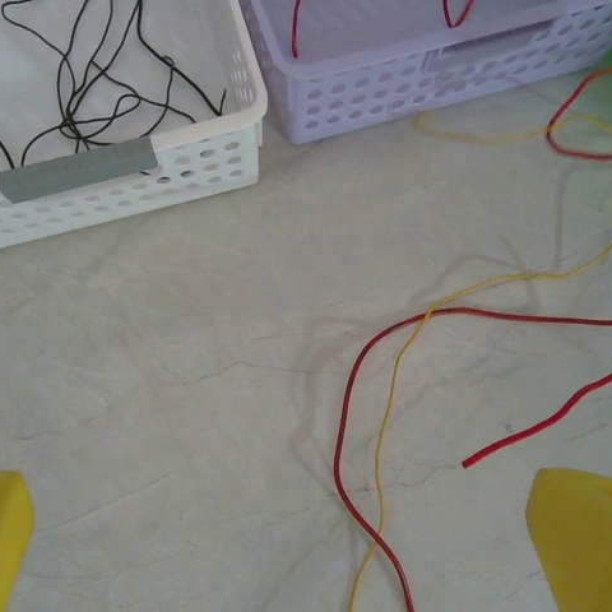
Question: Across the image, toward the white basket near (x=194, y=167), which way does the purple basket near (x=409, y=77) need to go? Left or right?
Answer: left

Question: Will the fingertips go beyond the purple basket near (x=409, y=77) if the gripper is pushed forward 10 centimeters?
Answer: no

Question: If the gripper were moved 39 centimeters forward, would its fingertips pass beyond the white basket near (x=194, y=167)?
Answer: yes

